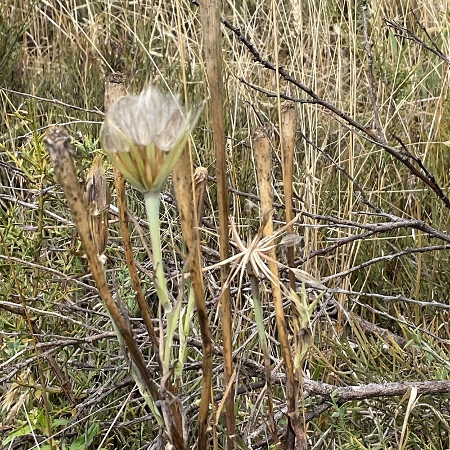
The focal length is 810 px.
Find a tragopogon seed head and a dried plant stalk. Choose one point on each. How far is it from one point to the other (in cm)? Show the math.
Tragopogon seed head: at (146, 136), depth ~ 39.9 cm
Dried plant stalk: at (120, 193), depth ~ 48.0 cm
Offset across the image ~ 3.4 cm
Depth offset = 48.0 - 39.9 = 8.1 cm
Straight-line distance = sqrt(offset across the image**2 + depth offset**2) = sqrt(3.4**2 + 8.1**2) = 8.8 cm
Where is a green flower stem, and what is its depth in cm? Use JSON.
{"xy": [161, 278], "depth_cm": 41.4}
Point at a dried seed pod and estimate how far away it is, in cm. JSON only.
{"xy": [98, 203], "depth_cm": 44.9}
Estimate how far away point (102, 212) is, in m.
0.448
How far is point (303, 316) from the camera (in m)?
0.477
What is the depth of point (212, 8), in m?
0.394
